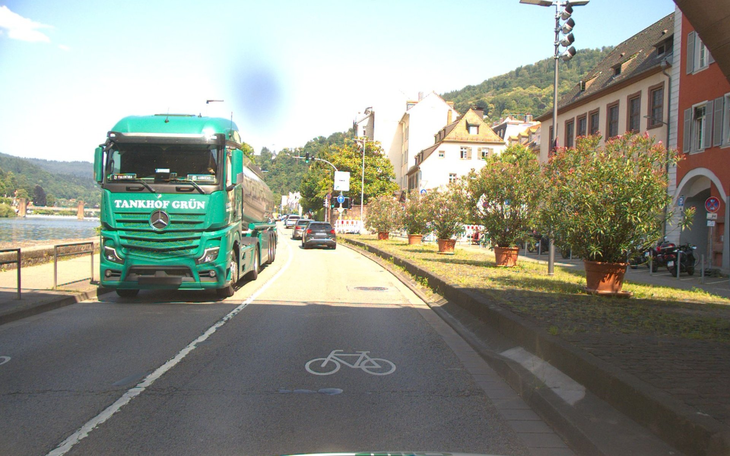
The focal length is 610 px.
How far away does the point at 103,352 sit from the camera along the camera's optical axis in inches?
294

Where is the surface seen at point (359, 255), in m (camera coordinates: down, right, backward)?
(1.42, -0.58, -29.72)

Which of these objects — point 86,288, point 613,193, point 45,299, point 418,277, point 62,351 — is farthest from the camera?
point 418,277

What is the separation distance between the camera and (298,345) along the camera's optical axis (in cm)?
795

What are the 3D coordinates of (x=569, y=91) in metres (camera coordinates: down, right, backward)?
(-10.00, 15.74, -48.59)

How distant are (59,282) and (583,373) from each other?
12833mm

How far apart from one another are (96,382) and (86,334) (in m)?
2.97

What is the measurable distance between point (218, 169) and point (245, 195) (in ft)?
4.80

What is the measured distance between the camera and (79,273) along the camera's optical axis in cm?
1666

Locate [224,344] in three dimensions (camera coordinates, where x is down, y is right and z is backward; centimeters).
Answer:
(148, -188, -789)

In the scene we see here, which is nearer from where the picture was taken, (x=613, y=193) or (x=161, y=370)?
(x=161, y=370)

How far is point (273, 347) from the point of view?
25.7 feet

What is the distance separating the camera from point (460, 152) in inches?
2797

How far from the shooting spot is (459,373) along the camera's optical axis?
651cm

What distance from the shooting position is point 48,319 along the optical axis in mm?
10291

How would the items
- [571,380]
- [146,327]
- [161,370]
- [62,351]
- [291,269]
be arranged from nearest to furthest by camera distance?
[571,380], [161,370], [62,351], [146,327], [291,269]

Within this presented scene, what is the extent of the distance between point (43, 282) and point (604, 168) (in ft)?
40.5

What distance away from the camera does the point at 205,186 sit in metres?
12.1

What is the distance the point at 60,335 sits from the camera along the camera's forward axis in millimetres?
8699

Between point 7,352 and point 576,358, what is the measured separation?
6.65m

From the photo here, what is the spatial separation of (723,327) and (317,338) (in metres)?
5.29

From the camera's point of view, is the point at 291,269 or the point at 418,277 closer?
the point at 418,277
